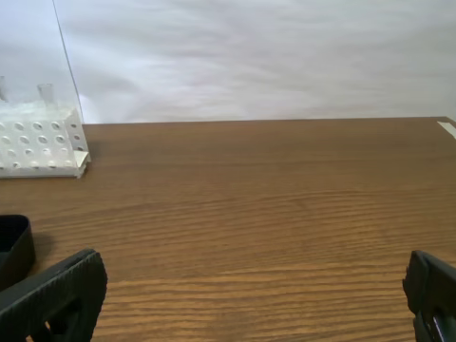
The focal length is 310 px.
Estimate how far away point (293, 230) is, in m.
0.36
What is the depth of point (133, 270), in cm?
30.4
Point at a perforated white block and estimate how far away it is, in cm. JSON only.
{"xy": [15, 141], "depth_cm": 39.9}
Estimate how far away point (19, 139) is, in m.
0.40
